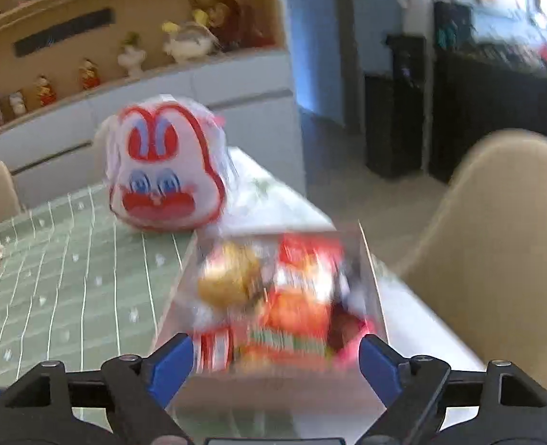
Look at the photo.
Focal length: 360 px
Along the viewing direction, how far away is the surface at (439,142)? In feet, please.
7.1 feet.
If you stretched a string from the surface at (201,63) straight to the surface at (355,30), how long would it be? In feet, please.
About 6.5 feet apart.
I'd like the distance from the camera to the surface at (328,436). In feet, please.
Maybe 0.8 feet.
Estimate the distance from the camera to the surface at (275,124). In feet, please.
Looks like 5.0 feet.
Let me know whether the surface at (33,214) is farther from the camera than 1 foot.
Yes
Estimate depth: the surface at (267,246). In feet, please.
Depth: 1.4 feet.
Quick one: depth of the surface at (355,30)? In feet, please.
8.9 feet from the camera.
